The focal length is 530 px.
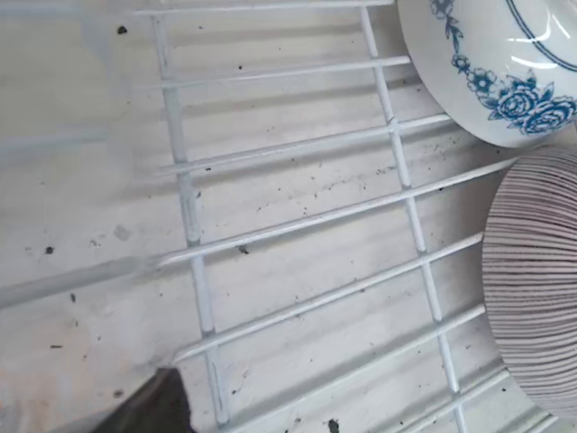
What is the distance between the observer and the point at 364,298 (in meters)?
0.227

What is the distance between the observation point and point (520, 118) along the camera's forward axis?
0.648 ft

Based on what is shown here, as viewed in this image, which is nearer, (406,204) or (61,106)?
(61,106)

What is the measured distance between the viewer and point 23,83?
0.199 meters

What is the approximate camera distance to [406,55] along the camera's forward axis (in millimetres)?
240

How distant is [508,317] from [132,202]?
14.1 cm

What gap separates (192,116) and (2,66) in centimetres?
5.8

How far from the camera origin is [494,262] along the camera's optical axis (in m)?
0.204

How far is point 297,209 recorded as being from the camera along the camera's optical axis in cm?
22.1

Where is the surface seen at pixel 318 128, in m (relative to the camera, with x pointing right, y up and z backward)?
(0.013, 0.035, -0.226)

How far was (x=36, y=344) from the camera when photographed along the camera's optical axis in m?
0.197

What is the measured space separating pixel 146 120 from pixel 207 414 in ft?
0.318

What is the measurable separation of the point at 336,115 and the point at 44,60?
10.3cm

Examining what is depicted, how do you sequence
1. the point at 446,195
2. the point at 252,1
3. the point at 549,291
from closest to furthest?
the point at 549,291, the point at 252,1, the point at 446,195

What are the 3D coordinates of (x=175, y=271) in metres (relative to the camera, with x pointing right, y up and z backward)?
(-0.036, -0.016, -0.209)

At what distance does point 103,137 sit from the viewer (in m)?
0.203

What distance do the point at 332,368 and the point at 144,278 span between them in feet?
0.246

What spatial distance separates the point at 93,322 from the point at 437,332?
0.420 ft

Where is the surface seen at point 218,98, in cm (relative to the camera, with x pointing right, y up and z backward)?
(-2.5, 4.3, -21.6)

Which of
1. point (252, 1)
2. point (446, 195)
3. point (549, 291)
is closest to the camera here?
point (549, 291)

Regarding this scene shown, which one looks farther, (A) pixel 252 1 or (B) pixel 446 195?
(B) pixel 446 195

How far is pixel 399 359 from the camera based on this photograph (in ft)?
0.755
